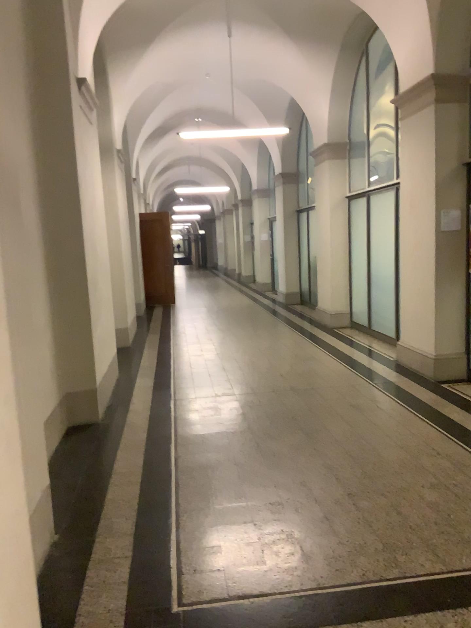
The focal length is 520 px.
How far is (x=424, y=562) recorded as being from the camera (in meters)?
2.40

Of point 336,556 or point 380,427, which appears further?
point 380,427

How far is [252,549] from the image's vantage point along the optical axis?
255 centimetres

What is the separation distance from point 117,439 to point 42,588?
1832mm

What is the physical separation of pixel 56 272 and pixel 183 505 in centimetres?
238

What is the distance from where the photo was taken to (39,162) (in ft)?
14.0

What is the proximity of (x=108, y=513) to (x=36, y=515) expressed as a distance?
67 cm

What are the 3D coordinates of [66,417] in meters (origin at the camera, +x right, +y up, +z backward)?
(-1.44, -0.94, -4.47)

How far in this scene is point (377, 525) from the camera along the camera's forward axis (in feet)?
8.88

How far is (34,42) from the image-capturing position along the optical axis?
420 centimetres

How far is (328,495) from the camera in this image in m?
3.04

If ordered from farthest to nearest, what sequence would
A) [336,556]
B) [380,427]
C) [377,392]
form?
1. [377,392]
2. [380,427]
3. [336,556]

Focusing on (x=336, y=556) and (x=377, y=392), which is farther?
(x=377, y=392)

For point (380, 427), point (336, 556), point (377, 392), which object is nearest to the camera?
point (336, 556)

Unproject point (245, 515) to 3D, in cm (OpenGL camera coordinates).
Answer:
(6, -114, -287)

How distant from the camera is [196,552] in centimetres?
255

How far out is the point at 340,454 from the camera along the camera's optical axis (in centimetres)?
361

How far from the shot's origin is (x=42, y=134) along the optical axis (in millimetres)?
4258

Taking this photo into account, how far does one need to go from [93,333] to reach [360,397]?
250 centimetres

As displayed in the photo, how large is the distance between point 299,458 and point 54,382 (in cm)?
215

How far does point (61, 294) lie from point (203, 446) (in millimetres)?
1808

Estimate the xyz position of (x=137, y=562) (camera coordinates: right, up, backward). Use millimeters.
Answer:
(-463, -1215, -2492)
